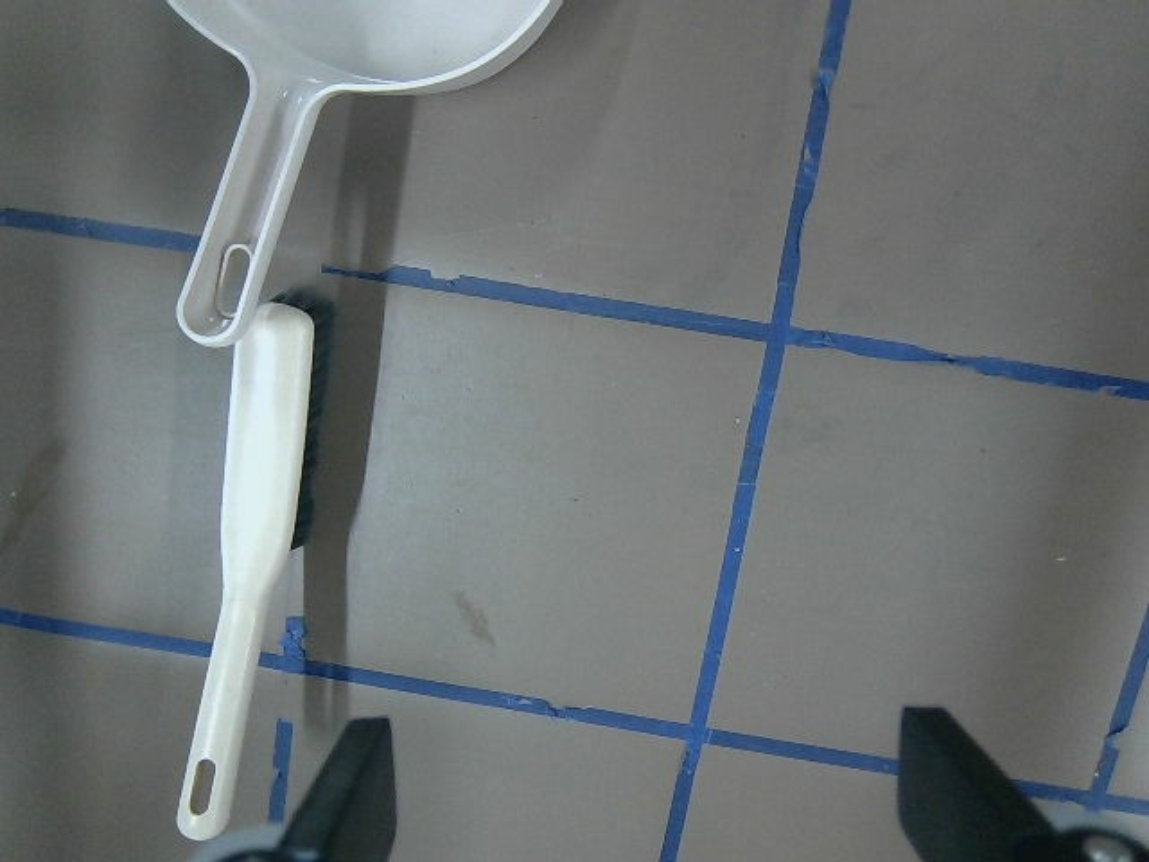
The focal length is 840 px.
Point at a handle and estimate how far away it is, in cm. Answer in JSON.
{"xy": [218, 304], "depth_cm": 38.1}
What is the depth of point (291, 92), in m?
0.378
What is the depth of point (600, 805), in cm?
50.6
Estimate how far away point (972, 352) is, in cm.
44.6
